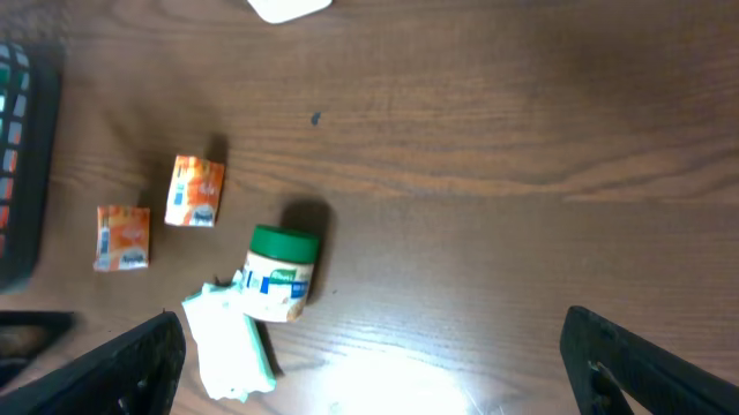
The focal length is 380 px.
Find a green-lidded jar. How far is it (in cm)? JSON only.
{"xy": [283, 248], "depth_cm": 34.9}
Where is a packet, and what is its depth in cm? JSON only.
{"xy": [193, 197], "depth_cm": 40.2}
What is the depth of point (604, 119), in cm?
33.7
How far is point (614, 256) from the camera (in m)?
0.327
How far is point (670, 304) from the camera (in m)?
0.313
